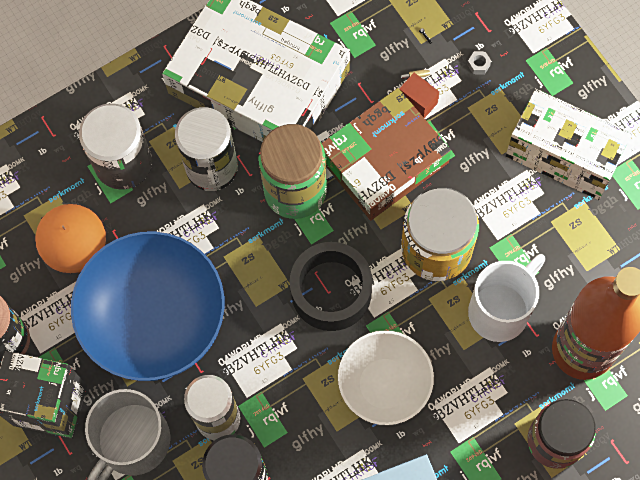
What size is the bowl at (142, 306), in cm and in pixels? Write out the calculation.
Physical size: about 18.0 cm
Edge pixels: (71, 306), (223, 306)
Apparent size = 223 - 71 = 152 px
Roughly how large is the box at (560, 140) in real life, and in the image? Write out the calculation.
Physical size: about 12.7 cm
Edge pixels: (519, 121), (615, 166)
Apparent size = sqrt((615 - 519)^2 + (166 - 121)^2) = 106 px
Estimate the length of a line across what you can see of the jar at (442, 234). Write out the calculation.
Physical size: about 8.5 cm
Edge pixels: (403, 225), (474, 242)
Apparent size = sqrt((474 - 403)^2 + (242 - 225)^2) = 73 px
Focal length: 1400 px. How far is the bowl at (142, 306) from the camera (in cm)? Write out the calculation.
Depth = focal length * physical size / apparent size = 1400 * 18.0 / 152 = 165.8 cm
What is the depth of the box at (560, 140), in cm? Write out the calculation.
Depth = focal length * physical size / apparent size = 1400 * 12.7 / 106 = 167.7 cm
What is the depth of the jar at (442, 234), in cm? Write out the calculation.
Depth = focal length * physical size / apparent size = 1400 * 8.5 / 73 = 163.0 cm
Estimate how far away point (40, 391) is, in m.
1.569
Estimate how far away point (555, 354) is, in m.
1.680
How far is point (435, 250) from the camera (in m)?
1.620
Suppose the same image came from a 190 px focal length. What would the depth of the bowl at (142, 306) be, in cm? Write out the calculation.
Depth = focal length * physical size / apparent size = 190 * 18.0 / 152 = 22.5 cm
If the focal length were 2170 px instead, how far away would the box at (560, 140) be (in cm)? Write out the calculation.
Depth = focal length * physical size / apparent size = 2170 * 12.7 / 106 = 260.0 cm
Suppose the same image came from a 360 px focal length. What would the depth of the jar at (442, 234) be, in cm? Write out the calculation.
Depth = focal length * physical size / apparent size = 360 * 8.5 / 73 = 41.9 cm
